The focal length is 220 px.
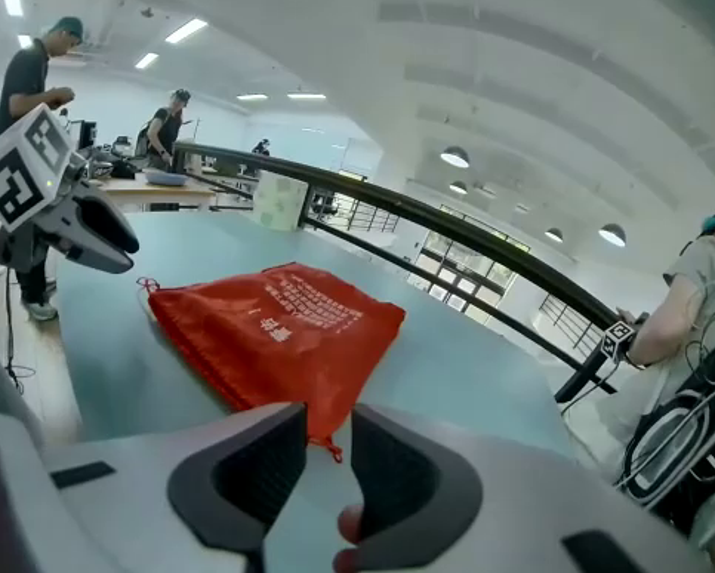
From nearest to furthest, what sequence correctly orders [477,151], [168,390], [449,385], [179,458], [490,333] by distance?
[179,458]
[168,390]
[449,385]
[490,333]
[477,151]

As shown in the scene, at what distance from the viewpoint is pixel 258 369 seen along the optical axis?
0.203 m

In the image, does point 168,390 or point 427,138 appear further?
point 427,138

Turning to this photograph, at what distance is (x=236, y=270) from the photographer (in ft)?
1.302

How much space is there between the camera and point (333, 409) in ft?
0.648

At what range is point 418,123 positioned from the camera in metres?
4.291

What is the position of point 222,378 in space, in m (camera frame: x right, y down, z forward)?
(-0.131, 0.091, 0.184)

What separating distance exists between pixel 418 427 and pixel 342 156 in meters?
5.883

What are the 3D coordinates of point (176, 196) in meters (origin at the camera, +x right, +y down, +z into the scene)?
(-0.892, -0.471, 0.866)

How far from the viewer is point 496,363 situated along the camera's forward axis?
46.8cm

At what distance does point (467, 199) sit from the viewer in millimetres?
5477

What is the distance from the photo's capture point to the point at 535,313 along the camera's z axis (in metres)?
5.263

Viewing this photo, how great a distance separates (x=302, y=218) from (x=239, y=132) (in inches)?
260.60

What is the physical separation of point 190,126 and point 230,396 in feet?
21.165

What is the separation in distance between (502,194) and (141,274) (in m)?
6.495

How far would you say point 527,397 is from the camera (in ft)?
1.271

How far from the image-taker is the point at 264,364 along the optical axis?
0.208 meters

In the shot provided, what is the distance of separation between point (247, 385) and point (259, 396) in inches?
0.65

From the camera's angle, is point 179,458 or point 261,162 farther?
point 261,162

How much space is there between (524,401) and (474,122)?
16.311 feet

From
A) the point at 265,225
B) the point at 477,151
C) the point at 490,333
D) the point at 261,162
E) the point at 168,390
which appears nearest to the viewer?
the point at 168,390

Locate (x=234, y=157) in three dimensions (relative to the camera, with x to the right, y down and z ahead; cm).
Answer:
(-68.9, -75.9, 107.3)

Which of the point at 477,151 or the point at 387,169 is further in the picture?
the point at 387,169
